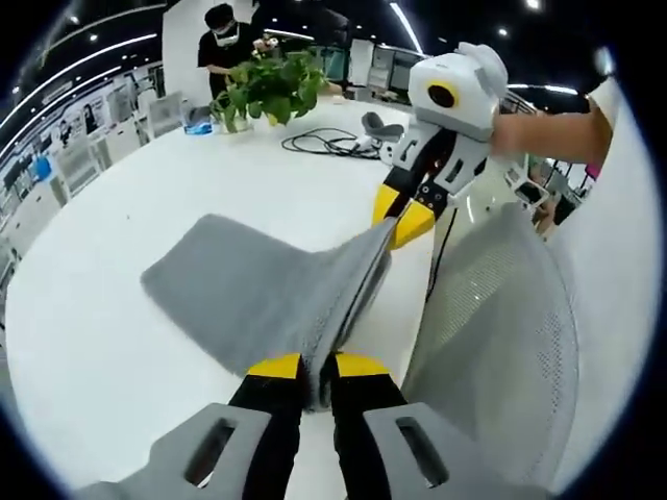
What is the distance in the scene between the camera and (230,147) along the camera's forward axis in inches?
23.24

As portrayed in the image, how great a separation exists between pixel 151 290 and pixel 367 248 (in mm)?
304

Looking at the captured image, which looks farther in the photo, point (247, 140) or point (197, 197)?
point (247, 140)

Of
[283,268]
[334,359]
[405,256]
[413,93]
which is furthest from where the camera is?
[405,256]

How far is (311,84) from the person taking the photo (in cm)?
52.6

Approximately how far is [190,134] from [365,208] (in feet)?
2.739

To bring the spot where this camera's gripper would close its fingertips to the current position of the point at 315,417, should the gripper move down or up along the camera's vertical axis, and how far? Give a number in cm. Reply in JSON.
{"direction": "down", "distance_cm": 11.6}

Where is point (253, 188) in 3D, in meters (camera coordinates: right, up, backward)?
(-0.160, 0.142, -0.438)

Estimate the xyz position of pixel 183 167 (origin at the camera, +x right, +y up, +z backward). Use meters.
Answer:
(-0.419, 0.253, -0.503)

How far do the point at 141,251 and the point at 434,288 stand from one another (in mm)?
504

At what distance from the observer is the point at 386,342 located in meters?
0.248

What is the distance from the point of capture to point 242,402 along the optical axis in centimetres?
6.0

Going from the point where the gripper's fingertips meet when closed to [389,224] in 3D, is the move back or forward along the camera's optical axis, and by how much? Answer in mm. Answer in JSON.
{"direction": "forward", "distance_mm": 49}

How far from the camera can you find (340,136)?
0.691 m

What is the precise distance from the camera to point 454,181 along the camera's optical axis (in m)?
0.152

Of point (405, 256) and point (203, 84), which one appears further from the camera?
point (203, 84)

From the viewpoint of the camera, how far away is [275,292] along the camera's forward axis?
27.1cm

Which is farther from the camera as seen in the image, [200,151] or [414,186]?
[200,151]

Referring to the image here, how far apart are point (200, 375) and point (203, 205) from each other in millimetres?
323

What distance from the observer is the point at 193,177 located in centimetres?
46.1

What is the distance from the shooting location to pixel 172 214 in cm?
36.5

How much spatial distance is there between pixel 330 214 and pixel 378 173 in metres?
0.230

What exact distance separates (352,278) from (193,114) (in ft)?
3.176

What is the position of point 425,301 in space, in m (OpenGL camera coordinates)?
(0.143, -0.069, -0.302)

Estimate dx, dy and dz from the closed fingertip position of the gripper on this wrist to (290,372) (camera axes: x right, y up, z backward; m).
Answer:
(-0.015, -0.002, 0.037)

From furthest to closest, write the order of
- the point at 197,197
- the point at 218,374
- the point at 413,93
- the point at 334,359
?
1. the point at 197,197
2. the point at 218,374
3. the point at 413,93
4. the point at 334,359

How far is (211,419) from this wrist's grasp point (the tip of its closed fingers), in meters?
0.085
